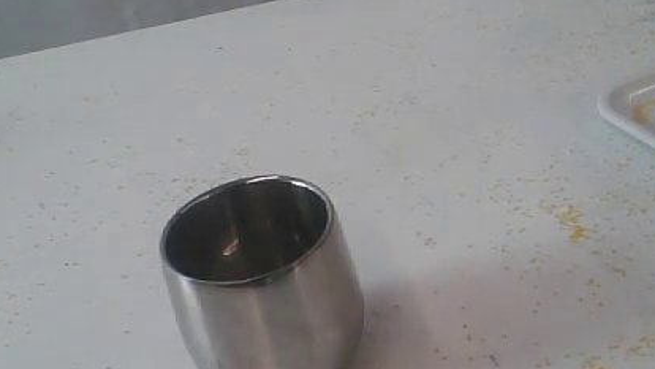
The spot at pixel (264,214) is 6 cm above the table.
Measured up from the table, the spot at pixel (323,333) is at 4 cm.
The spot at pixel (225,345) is 5 cm above the table.
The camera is 24 cm above the table.
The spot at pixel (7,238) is 0 cm above the table.
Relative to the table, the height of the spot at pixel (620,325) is 0 cm.
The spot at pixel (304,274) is 7 cm above the table.
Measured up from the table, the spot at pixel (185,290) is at 7 cm.
